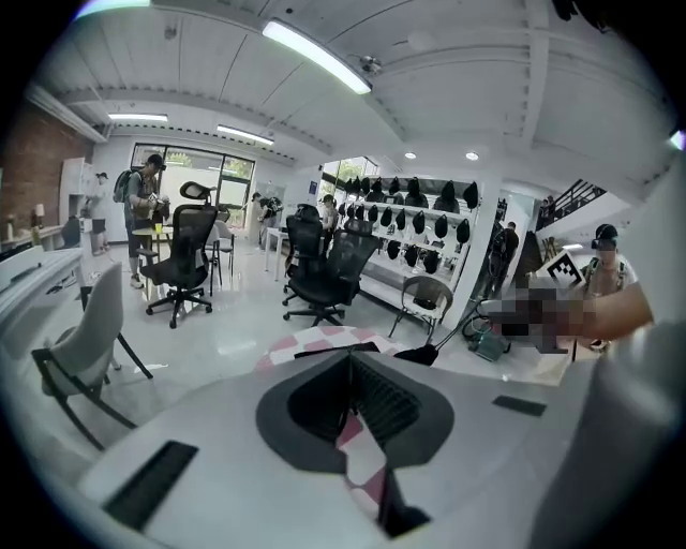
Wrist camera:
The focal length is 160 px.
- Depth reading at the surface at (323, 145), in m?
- around 3.22 meters
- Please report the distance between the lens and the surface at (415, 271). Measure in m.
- around 1.99 meters
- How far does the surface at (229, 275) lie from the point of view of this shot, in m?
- around 2.22 meters
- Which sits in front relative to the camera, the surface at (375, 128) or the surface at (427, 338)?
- the surface at (427, 338)
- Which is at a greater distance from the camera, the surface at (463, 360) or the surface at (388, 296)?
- the surface at (388, 296)
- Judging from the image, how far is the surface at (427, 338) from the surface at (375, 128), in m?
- around 3.38 meters
